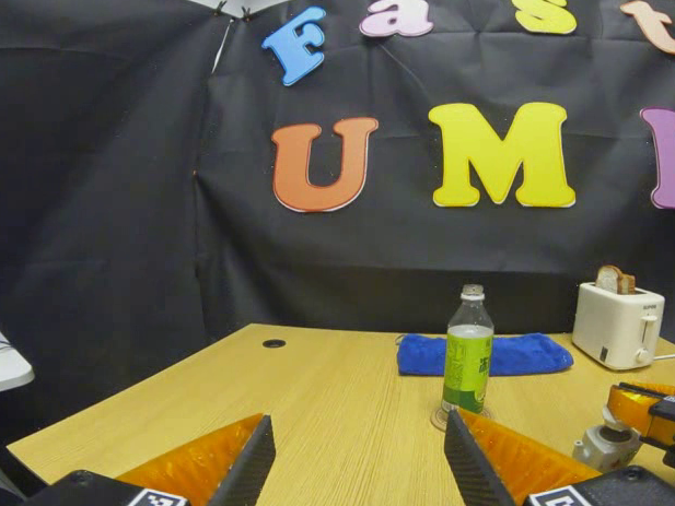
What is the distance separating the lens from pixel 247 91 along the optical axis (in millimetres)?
999

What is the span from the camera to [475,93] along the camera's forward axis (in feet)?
2.445

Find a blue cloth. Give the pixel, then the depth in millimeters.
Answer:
(522, 354), 561 millimeters

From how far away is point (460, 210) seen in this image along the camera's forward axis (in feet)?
2.518

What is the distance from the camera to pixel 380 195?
2.732 ft

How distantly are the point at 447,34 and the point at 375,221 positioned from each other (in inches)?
25.95

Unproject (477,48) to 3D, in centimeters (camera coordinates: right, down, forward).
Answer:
(36.2, -64.1, 73.9)

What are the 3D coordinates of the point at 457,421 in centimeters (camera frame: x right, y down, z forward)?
(4.9, 7.9, 12.3)

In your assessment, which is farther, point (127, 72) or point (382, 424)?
point (127, 72)

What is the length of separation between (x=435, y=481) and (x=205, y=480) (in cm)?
29.0

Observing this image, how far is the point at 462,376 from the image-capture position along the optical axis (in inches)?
14.77

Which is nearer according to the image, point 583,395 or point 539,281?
point 583,395

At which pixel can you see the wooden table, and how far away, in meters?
(314,489), 0.268 meters

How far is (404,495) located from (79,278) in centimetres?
82.9

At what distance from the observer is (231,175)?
975mm

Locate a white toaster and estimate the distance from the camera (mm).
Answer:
(618, 325), 457 mm

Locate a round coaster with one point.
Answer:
(440, 418)

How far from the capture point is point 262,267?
36.75 inches

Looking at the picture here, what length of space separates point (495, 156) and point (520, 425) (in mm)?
652

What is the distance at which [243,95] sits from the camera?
1002 mm

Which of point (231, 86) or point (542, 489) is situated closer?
point (542, 489)

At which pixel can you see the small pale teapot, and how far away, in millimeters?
(605, 447), 194 millimeters
